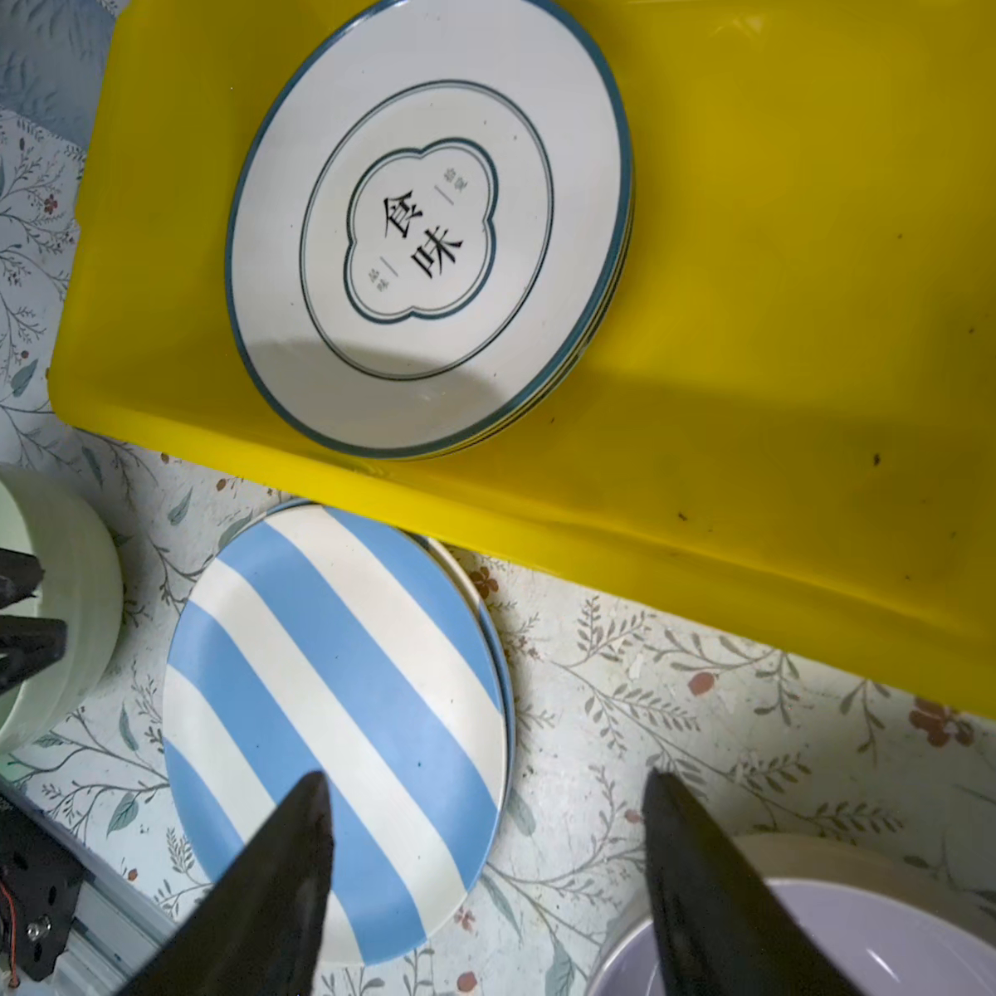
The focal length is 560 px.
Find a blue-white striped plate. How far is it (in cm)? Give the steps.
Location: (329, 661)
Edge pixels: (184, 610), (491, 843)
Apparent size = sqrt((491 - 184)^2 + (843 - 610)^2) = 385 px
Physical size: about 20.0 cm
Distance = focal length * physical size / apparent size = 560 * 20.0 / 385 = 29.1 cm
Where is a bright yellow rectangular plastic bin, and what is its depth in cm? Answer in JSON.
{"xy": [910, 437], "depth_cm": 20.1}
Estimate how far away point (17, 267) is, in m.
0.411
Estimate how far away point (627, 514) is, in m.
0.236
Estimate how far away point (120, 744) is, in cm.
34.4
